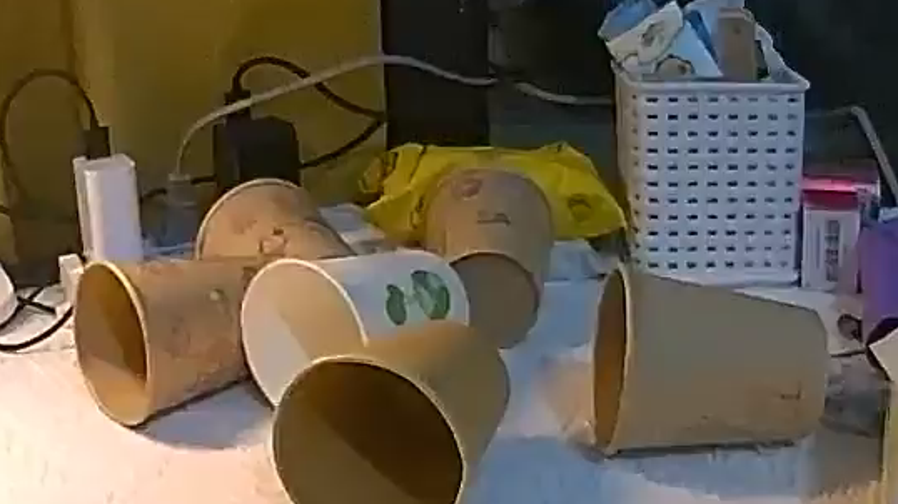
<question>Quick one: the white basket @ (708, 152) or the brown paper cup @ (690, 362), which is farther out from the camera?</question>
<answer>When the brown paper cup @ (690, 362) and the white basket @ (708, 152) are compared by camera distance, the farther is the white basket.</answer>
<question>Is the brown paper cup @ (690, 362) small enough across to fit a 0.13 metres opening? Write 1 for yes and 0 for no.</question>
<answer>1</answer>
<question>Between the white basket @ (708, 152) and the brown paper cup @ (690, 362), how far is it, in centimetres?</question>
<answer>The brown paper cup @ (690, 362) and the white basket @ (708, 152) sit about 20.6 centimetres from each other.</answer>
